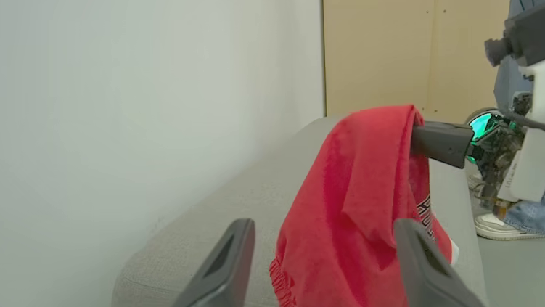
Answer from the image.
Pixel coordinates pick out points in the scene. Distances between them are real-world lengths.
The distance separating the spot at (392,30) and the spot at (293,104) is roughly seven hundred forty-two millimetres.
In the depth comparison of the spot at (191,21) and the spot at (287,174), the closer one is the spot at (287,174).
Of the spot at (485,262) and the spot at (293,104), the more distant from the viewpoint is the spot at (293,104).
The spot at (392,30) sits one thousand nine hundred forty-three millimetres from the camera.
Looking through the camera, the spot at (429,86) is about one thousand nine hundred thirty-one millimetres away.
